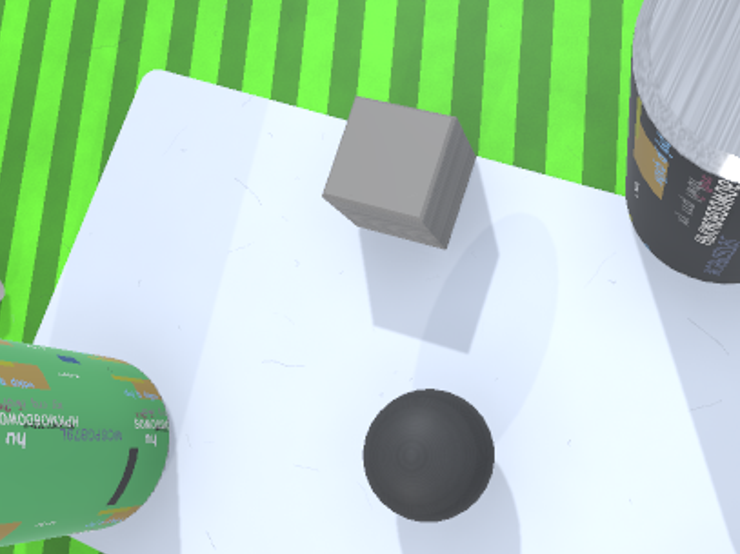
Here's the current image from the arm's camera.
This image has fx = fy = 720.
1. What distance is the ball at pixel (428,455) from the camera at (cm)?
Approximately 23.0 centimetres
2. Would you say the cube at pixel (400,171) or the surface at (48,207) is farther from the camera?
The surface at (48,207)
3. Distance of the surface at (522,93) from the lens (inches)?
Approximately 11.7 inches
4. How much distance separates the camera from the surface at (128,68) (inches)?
Approximately 14.4 inches
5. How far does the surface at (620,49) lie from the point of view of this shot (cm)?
Approximately 28.7 centimetres
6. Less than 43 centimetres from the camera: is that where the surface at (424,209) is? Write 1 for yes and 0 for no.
1
